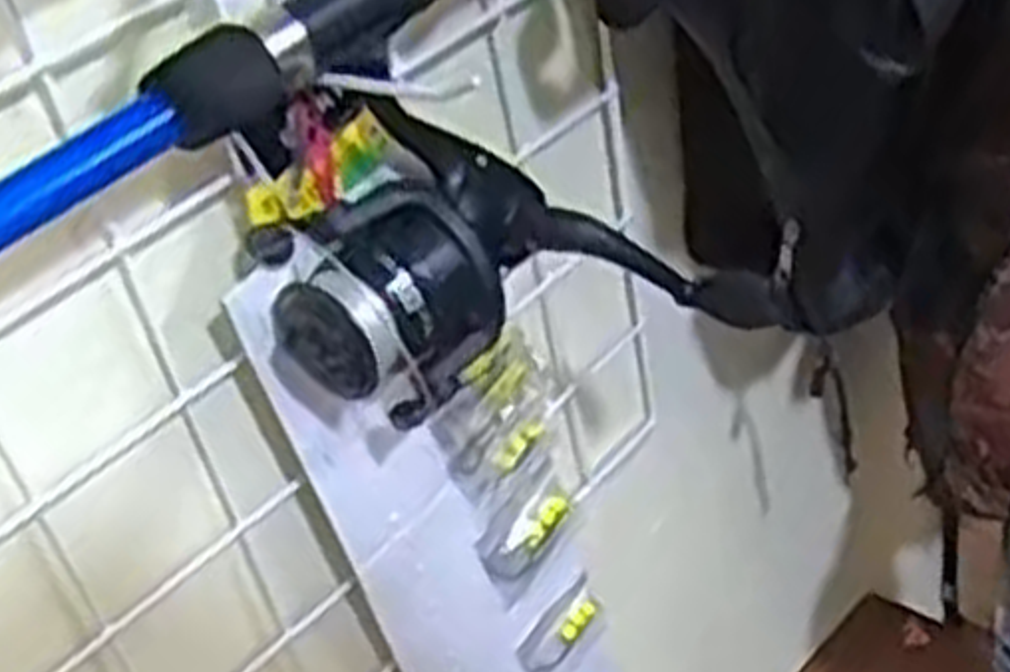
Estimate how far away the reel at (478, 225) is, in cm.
49.2
